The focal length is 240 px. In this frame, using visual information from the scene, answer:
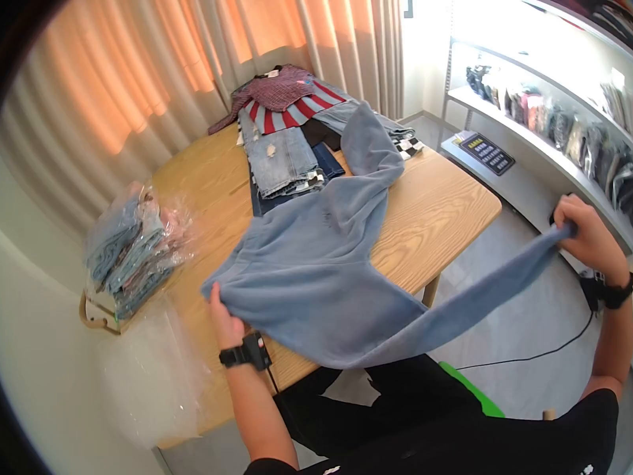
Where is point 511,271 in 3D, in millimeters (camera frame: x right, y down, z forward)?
(280, 47, 267)

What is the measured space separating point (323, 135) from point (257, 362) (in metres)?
0.706

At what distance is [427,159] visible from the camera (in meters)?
0.644

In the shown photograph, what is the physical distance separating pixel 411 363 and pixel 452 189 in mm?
499

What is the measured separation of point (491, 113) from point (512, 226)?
72.1 centimetres

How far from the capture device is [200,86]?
94.6 cm

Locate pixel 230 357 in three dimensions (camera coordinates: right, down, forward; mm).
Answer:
(-160, 212, 382)

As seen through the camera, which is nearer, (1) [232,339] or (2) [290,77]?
(1) [232,339]

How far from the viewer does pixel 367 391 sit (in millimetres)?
904

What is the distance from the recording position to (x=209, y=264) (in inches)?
24.14

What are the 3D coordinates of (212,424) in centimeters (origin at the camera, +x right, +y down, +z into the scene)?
(-24.2, 39.2, 37.4)

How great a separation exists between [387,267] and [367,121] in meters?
0.451

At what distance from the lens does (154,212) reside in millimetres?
556

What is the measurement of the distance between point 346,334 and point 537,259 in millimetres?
363

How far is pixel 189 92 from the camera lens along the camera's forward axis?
955mm

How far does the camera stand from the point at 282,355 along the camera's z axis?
0.455 meters

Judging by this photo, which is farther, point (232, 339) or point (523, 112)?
point (523, 112)

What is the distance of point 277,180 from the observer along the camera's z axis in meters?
0.667

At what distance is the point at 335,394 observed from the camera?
40.46 inches

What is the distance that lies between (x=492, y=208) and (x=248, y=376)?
0.676 m
